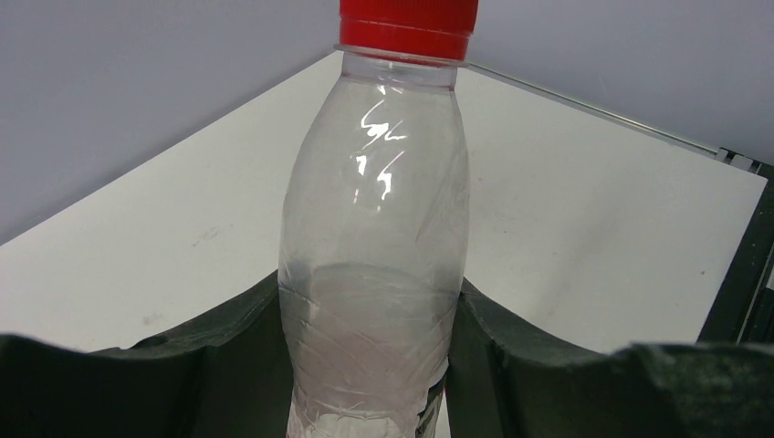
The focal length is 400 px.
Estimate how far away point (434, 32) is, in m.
0.083
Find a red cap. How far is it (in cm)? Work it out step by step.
Pixel: (423, 27)
Endpoints: (340, 30), (472, 30)
Apparent size = 472 − 340 = 132 px
Actual size ≈ 2.9 cm
Depth = focal length × actual size / apparent size = 400 × 2.9 / 132 = 8.8 cm
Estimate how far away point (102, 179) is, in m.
0.569
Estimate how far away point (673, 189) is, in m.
0.496
